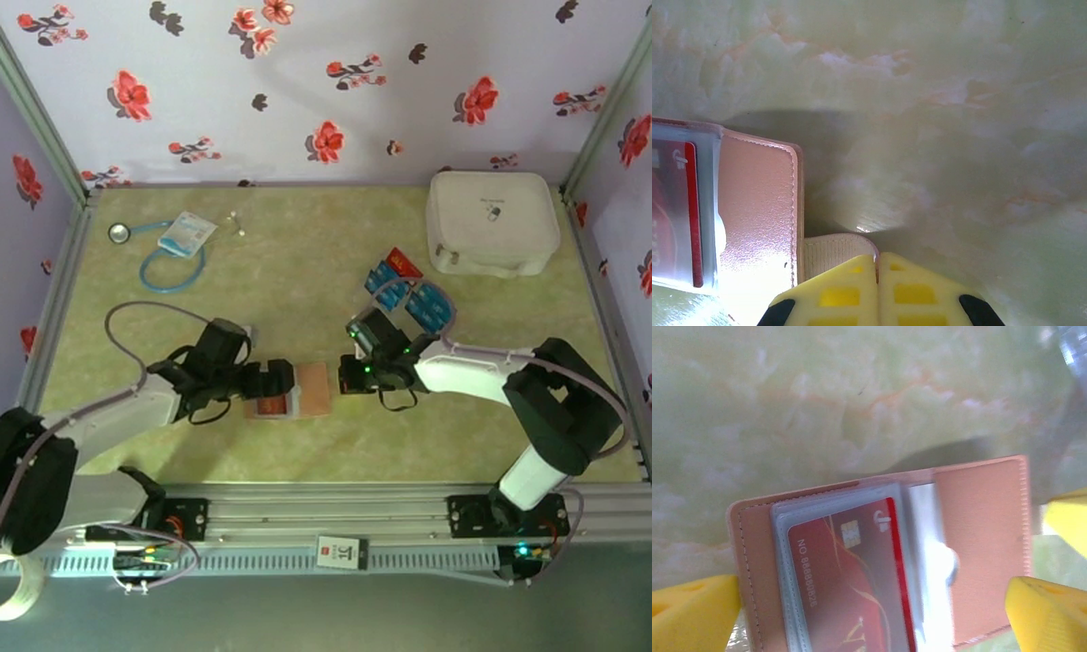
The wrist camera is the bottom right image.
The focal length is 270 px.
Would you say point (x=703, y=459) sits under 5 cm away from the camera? no
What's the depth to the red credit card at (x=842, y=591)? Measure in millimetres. 105
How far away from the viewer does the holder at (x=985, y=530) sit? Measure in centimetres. 14.6
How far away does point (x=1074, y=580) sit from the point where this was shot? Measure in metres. 0.218
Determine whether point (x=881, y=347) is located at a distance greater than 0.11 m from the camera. yes
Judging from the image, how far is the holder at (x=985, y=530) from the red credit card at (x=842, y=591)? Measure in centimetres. 8.7
